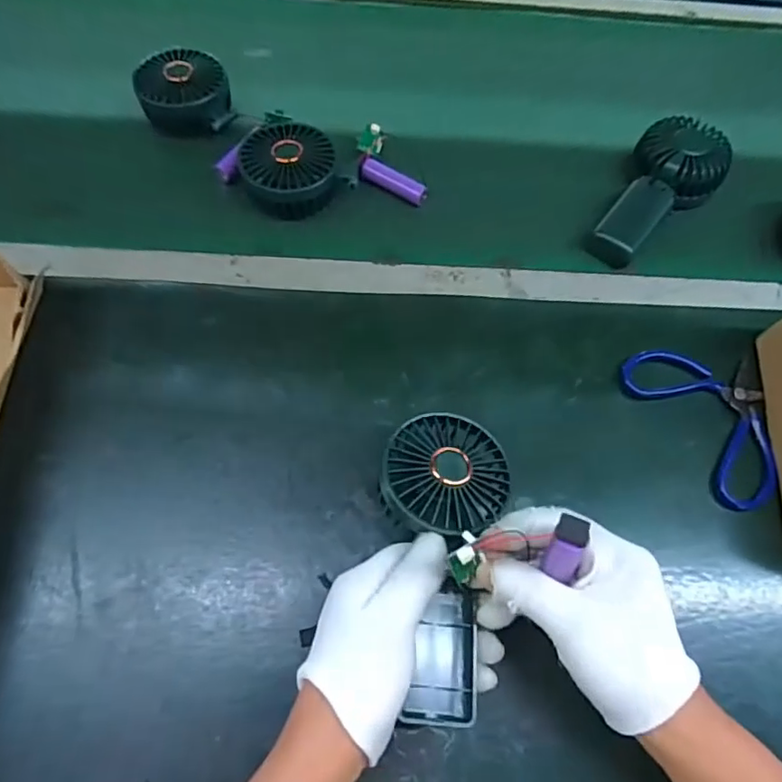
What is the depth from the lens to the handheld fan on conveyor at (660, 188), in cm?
52.0
